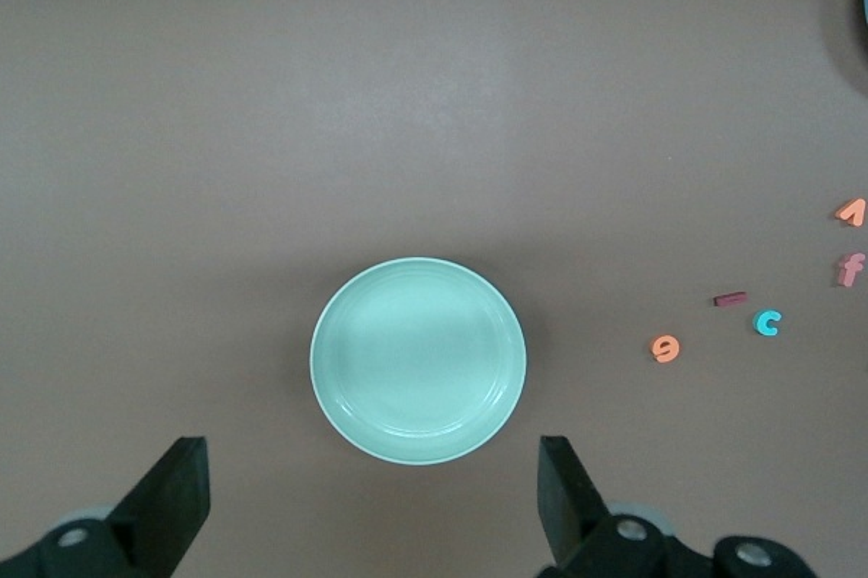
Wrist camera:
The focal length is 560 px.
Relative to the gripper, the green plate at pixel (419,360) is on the right.
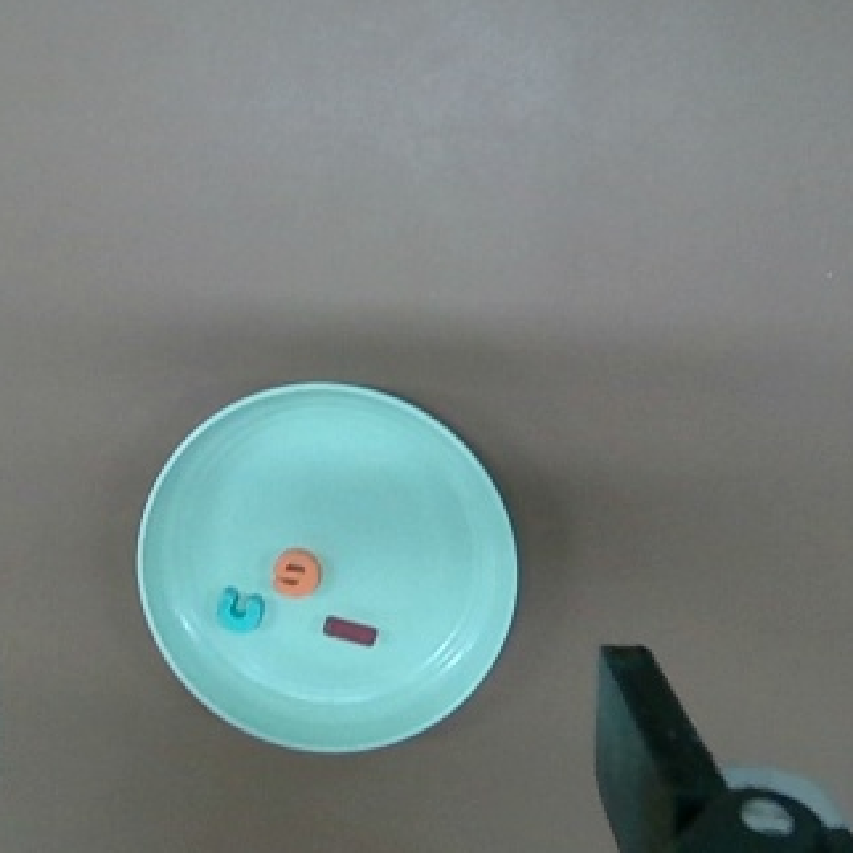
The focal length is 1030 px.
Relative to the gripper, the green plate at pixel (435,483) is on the right.
